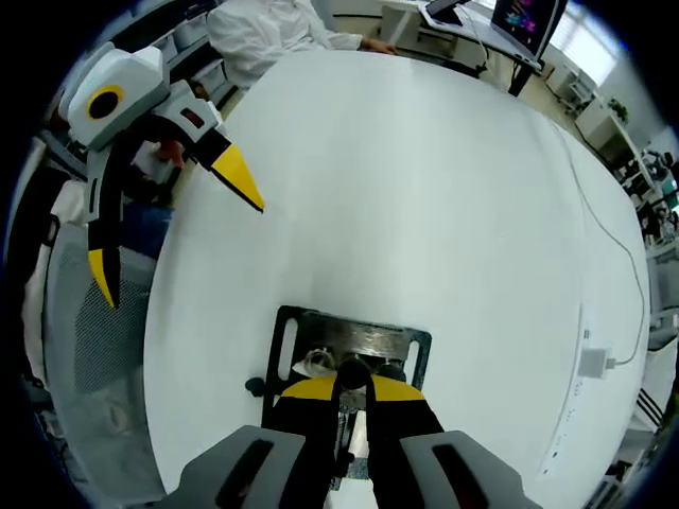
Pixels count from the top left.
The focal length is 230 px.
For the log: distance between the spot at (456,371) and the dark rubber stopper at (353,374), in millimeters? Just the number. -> 122
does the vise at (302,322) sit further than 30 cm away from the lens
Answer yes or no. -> No
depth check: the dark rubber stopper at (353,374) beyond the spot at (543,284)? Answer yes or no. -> No
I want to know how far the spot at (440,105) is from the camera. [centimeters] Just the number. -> 25.9
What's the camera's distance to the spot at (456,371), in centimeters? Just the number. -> 18.2
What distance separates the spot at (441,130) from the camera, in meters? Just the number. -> 0.244
